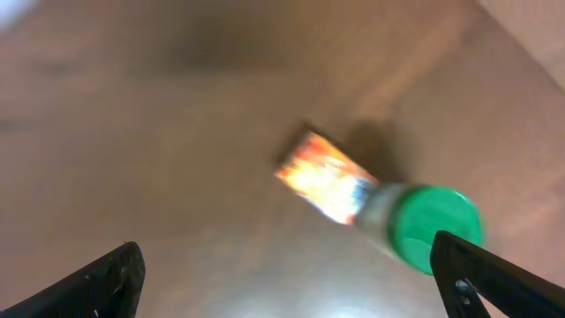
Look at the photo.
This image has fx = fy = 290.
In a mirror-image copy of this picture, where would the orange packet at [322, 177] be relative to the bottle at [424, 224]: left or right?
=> Right
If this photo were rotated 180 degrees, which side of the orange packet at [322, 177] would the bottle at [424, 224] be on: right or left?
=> Left
